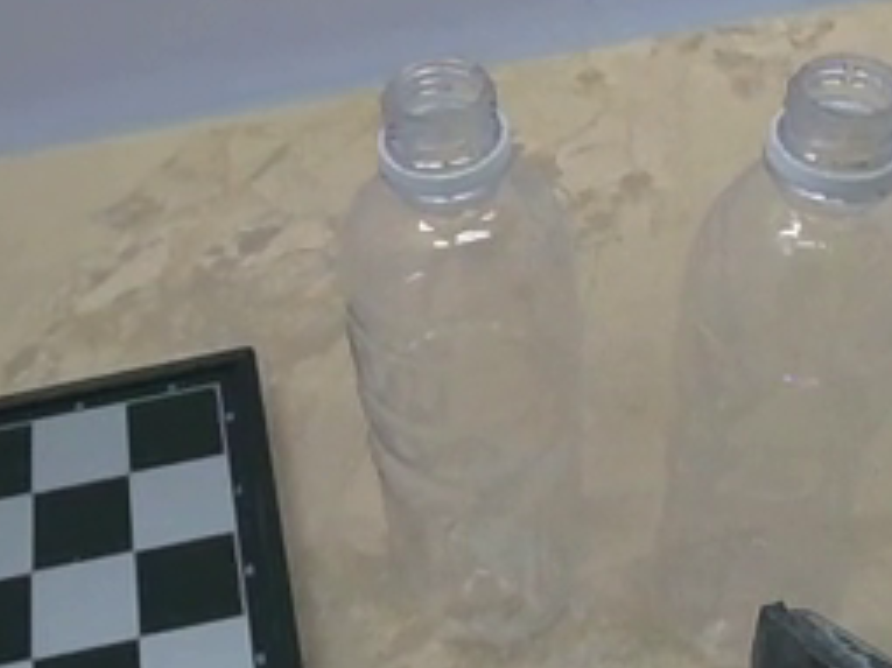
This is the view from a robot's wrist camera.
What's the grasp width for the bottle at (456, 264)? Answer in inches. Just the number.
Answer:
2.4
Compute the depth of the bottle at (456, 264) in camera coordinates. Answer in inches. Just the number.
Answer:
13.2
